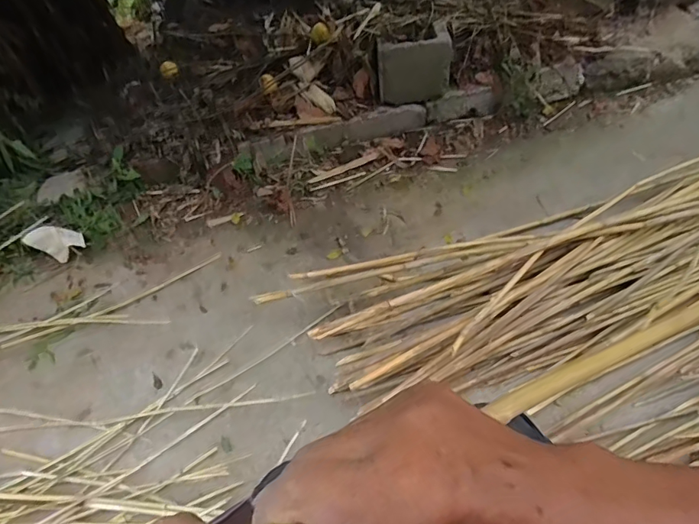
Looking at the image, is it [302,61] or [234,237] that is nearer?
[234,237]

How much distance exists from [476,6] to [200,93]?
1023 millimetres

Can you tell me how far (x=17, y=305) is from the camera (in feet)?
4.070

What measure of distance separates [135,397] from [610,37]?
1902 mm

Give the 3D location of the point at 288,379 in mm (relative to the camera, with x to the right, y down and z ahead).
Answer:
(-136, 259, 1066)

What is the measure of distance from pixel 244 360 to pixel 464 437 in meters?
0.989

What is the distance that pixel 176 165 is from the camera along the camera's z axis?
4.850 feet

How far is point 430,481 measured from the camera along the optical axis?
16.0cm

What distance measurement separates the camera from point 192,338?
1148 mm

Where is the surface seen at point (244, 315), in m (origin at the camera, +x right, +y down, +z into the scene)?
(-0.262, 0.132, 1.198)

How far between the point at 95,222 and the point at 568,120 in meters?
1.544

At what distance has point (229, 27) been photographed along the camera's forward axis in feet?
6.580

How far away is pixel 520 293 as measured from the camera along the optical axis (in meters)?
1.035

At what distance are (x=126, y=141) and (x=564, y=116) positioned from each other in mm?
1448

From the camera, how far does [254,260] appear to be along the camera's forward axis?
1.303 m

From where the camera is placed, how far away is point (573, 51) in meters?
1.706

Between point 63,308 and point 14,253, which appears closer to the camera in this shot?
point 63,308

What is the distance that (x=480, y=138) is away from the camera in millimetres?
1624

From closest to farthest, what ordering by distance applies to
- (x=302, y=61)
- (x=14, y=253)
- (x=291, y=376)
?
(x=291, y=376)
(x=14, y=253)
(x=302, y=61)

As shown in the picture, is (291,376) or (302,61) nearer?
(291,376)

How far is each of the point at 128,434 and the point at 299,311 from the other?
0.454m

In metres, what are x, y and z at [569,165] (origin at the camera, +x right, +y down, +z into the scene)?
(0.702, -0.310, 1.586)

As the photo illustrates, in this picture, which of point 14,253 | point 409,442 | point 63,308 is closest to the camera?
point 409,442
